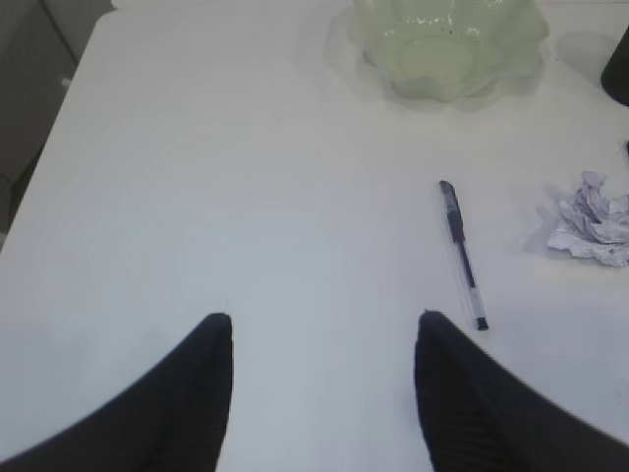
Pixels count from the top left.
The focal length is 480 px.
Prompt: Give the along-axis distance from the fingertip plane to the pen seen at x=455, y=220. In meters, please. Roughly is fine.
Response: 0.32 m.

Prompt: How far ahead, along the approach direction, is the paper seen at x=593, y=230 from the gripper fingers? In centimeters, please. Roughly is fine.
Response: 29 cm.

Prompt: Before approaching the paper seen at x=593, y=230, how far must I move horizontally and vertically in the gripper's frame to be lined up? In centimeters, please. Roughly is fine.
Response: 23 cm right / 9 cm down.

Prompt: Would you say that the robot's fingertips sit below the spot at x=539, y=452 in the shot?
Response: No.

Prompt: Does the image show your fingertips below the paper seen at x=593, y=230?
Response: Yes.

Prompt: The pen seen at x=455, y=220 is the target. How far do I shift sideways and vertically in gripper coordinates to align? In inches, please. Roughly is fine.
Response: 5 in right / 4 in down.

